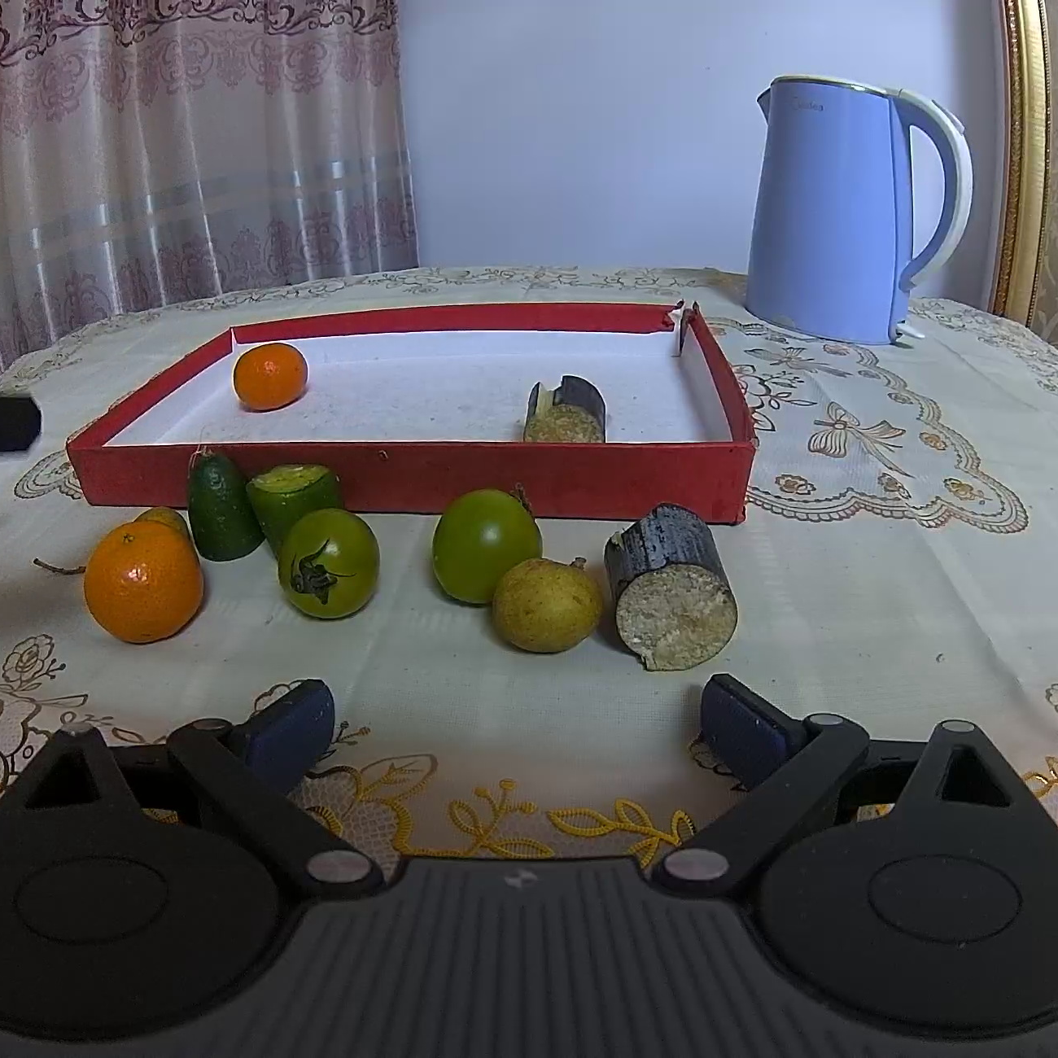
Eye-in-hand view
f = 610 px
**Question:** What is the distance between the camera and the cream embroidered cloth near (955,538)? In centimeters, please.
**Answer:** approximately 21.5 centimeters

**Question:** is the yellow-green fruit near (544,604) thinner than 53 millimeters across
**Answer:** yep

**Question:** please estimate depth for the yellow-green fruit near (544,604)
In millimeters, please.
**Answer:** approximately 165 millimeters

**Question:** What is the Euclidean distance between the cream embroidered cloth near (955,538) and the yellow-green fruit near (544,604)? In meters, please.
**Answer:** approximately 0.190 meters

